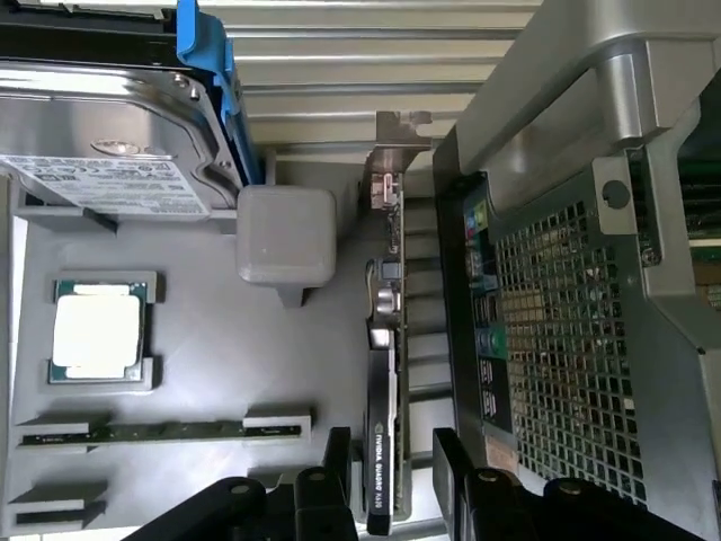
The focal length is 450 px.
Operator: How much farther off is the grey tray at <204, 371> than the blue carrier at <208, 68>? Answer in cm.
Robot: 13.3 cm.
Operator: The computer case at <564, 338> from the gpu at <384, 338>, distance? Answer in cm.
Robot: 7.1 cm.
Operator: distance the blue carrier at <208, 68> and the point at <620, 327>
Answer in cm.
Robot: 14.5 cm.
Operator: How far does the camera sit from the computer case at <564, 338>? Answer in cm.
Robot: 17.0 cm.
Operator: How far does the grey tray at <204, 371> sit from the point at <613, 194>? Answer in cm.
Robot: 21.9 cm.
Operator: camera to the point at <567, 191> distance pls
Answer in cm.
Robot: 16.2 cm.
